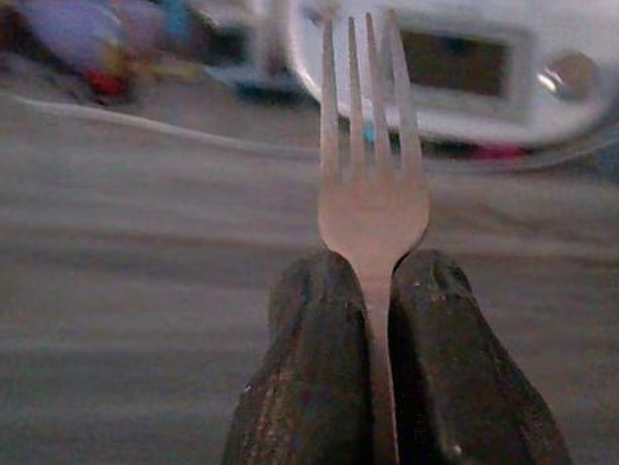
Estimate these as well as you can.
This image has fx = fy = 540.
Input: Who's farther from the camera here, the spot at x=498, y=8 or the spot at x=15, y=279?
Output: the spot at x=498, y=8
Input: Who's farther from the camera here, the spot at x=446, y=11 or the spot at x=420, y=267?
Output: the spot at x=446, y=11
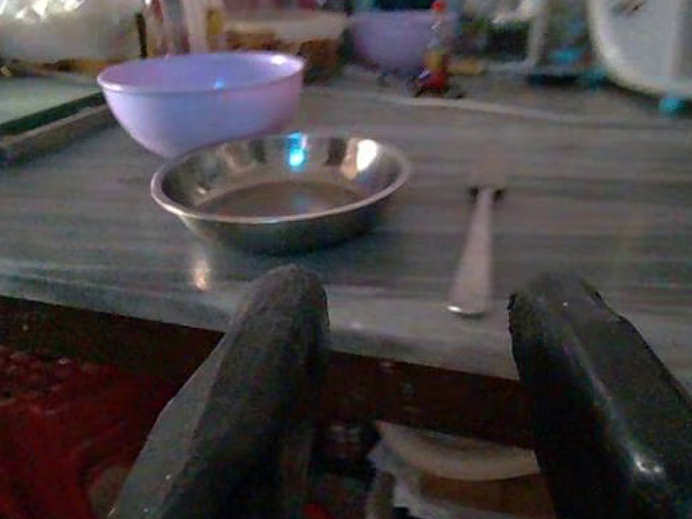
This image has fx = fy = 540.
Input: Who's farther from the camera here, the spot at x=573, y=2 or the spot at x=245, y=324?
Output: the spot at x=573, y=2
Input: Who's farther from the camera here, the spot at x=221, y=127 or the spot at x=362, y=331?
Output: the spot at x=221, y=127
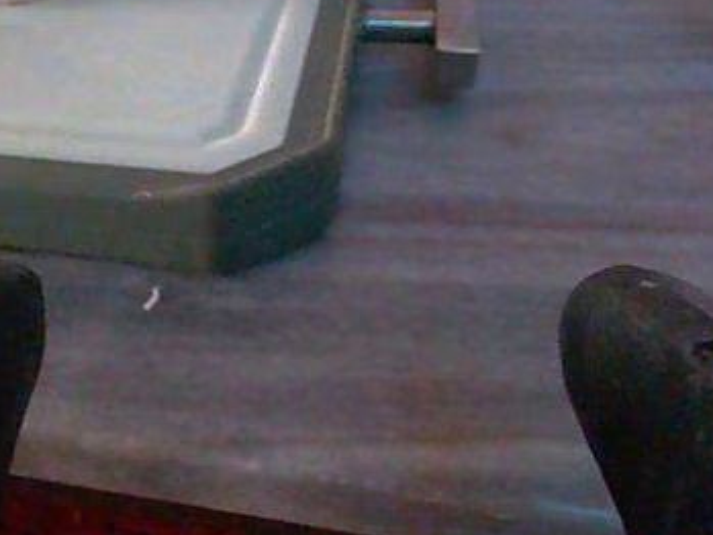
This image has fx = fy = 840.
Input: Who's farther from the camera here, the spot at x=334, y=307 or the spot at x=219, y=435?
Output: the spot at x=334, y=307
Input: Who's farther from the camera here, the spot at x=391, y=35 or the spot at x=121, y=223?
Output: the spot at x=391, y=35
